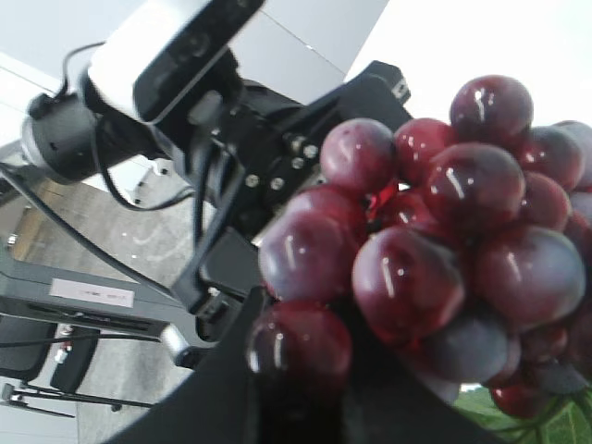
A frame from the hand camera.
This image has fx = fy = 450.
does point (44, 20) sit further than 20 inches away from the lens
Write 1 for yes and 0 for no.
1
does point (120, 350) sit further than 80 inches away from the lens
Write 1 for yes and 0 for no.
1
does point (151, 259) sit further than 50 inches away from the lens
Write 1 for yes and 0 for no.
1
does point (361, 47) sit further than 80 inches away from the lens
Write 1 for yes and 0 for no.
0
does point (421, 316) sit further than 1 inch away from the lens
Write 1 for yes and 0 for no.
1
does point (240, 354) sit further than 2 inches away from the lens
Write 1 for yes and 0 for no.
1
